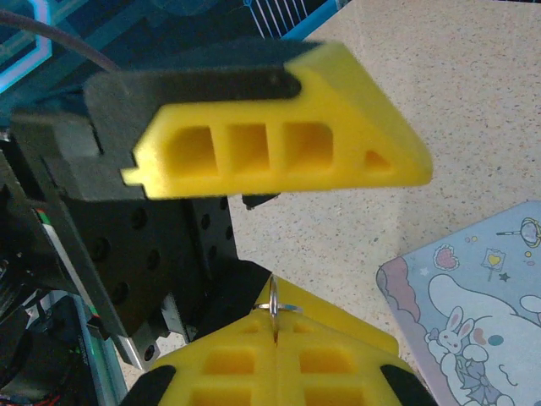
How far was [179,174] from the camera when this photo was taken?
0.067 m

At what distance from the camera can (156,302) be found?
0.111 m

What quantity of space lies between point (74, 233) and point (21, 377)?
14.36 inches

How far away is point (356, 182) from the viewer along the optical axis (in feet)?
0.224

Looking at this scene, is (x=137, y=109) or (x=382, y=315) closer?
(x=137, y=109)

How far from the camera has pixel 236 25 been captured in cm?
62.8

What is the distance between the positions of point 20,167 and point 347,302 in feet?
0.940

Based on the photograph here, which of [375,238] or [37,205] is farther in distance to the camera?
[375,238]

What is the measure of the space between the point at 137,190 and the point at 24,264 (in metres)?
0.077

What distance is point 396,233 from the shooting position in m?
0.333

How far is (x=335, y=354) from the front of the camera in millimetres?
71

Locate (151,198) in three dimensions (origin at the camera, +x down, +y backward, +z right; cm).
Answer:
(-0.2, -6.9, -2.5)

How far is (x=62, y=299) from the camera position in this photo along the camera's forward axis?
17.70 inches

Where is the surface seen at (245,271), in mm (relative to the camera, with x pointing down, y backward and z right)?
(30, -153, -12)

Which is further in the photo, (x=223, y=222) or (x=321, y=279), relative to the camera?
(x=321, y=279)

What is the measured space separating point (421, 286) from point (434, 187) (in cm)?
15.9

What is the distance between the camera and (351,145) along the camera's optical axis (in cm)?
6.4

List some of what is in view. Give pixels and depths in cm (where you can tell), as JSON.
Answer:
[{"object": "thin silver metal ring", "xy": [277, 306]}, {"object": "speckled tabletop", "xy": [439, 93], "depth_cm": 41.8}]
